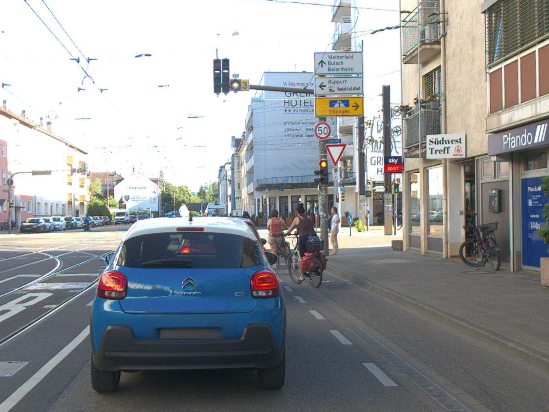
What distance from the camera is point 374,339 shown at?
28.3 feet

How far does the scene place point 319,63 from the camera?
76.5 feet

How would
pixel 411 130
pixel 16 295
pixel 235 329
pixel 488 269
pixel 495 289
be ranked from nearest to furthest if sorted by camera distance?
pixel 235 329 < pixel 495 289 < pixel 16 295 < pixel 488 269 < pixel 411 130

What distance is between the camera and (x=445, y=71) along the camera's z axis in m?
19.1

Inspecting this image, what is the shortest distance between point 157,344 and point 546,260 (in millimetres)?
8659

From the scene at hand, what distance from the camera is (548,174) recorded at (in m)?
13.7

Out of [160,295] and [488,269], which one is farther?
[488,269]

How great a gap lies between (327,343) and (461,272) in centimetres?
756

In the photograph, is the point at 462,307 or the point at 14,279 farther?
the point at 14,279

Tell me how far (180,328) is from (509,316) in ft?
17.6

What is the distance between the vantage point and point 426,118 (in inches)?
760

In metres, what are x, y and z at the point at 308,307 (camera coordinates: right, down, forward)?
(0.56, 1.63, 11.39)

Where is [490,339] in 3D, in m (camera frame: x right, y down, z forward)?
(2.58, 1.52, 8.13)

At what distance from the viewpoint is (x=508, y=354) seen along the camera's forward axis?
740 cm

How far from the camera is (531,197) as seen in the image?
14487 mm

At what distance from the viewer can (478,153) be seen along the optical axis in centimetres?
1696

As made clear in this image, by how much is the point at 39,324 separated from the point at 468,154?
12.0 m

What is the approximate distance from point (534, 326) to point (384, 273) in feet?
24.2

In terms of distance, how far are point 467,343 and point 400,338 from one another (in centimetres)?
88

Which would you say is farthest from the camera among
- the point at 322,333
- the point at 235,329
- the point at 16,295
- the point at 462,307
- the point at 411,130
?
the point at 411,130

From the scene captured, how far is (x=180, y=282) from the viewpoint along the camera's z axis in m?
5.54

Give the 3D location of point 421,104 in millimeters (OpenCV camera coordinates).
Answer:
(4160, -2731, 19356)

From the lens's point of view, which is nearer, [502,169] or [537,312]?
[537,312]
